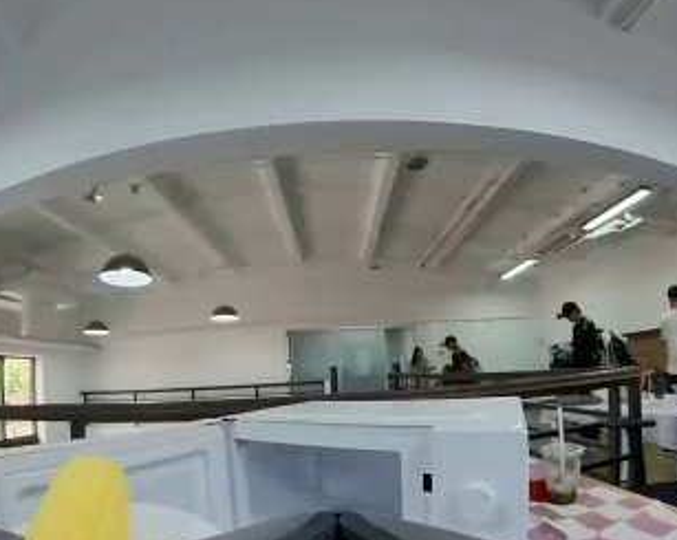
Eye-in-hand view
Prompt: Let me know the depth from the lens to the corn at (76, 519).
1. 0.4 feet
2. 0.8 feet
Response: 1.

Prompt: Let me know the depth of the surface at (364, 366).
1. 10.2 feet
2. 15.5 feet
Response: 2.

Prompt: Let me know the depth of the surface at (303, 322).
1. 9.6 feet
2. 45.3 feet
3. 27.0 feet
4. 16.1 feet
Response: 4.

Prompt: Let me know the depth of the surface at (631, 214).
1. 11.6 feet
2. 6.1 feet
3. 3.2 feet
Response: 1.

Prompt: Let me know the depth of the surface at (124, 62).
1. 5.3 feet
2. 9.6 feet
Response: 1.

